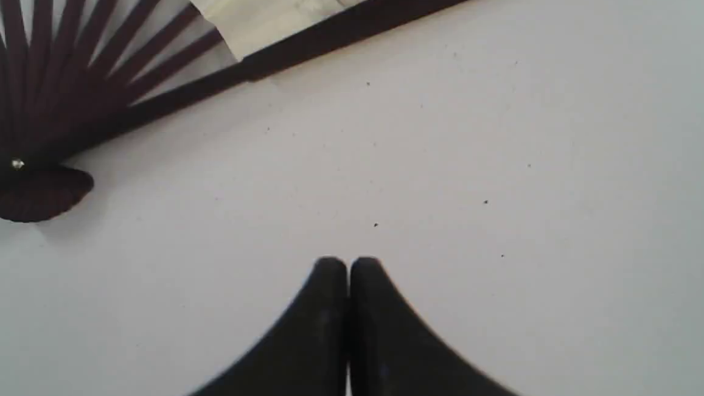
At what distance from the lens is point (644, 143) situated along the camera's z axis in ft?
1.04

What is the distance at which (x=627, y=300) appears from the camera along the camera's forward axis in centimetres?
31.0

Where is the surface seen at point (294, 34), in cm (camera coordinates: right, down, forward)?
(-3.1, -8.8, 29.0)

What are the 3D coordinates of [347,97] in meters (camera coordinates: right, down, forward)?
(-0.003, -0.055, 0.299)

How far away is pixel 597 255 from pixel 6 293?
309 mm

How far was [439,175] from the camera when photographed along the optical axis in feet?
0.99

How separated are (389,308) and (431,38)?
243mm

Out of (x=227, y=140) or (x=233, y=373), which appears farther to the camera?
(x=227, y=140)

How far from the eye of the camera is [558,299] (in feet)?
1.00

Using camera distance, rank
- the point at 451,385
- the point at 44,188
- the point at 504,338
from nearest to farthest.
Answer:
the point at 451,385 < the point at 44,188 < the point at 504,338

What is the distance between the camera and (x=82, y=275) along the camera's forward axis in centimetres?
28.0

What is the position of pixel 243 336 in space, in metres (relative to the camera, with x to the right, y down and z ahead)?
(-0.056, 0.071, 0.287)

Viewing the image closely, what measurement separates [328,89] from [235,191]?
75mm

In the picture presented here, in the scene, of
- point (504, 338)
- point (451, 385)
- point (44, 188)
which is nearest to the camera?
point (451, 385)

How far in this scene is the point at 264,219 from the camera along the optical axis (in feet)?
0.95

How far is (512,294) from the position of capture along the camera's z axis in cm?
30.3

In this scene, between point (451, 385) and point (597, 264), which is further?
point (597, 264)

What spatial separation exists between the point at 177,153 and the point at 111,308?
3.32 inches

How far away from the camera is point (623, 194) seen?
1.032 feet

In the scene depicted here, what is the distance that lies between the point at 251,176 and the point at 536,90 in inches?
6.61

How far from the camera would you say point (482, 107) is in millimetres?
308

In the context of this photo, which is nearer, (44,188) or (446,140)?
(44,188)
